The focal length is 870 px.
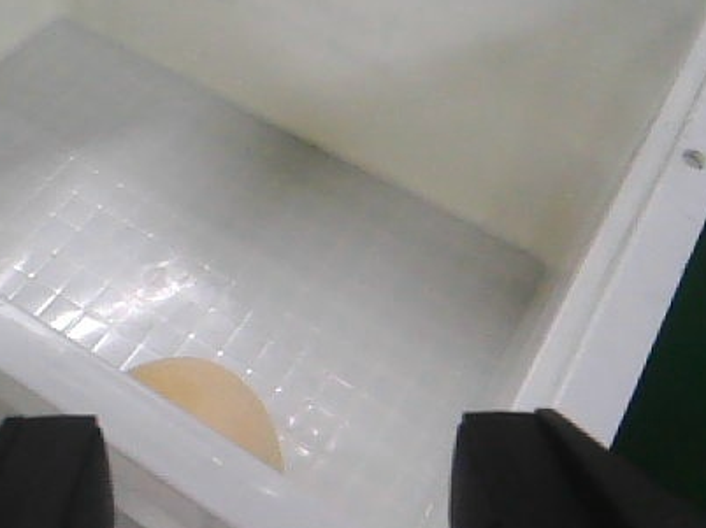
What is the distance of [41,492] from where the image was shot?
9.0 centimetres

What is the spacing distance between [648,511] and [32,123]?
0.46 metres

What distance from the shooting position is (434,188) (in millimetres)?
478

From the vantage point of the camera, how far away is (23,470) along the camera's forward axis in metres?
0.09

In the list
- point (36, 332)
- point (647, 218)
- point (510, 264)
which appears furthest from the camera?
point (510, 264)

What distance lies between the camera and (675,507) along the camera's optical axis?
3.49 inches

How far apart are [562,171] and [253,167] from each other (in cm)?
16.4

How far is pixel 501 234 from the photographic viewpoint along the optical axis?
0.47 m

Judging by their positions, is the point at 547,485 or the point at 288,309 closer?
the point at 547,485

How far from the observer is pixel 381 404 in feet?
1.38

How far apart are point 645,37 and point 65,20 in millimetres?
348

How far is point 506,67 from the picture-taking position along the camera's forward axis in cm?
39.2

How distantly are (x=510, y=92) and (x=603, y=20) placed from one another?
57mm

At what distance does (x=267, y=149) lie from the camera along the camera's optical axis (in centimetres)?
48.4

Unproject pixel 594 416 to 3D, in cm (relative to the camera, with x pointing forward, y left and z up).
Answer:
(19.6, -5.2, -3.3)

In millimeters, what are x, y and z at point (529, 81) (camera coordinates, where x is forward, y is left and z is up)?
(392, -78, 81)

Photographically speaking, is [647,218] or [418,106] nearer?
[647,218]

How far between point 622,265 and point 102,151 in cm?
32.3

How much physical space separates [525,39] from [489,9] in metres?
0.02

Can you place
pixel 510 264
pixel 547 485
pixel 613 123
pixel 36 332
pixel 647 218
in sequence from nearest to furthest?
pixel 547 485, pixel 36 332, pixel 647 218, pixel 613 123, pixel 510 264

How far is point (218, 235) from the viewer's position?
0.45 meters

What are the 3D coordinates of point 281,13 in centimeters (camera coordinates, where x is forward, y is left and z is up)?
(43.6, 3.6, 12.8)

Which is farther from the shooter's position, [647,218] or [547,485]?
[647,218]
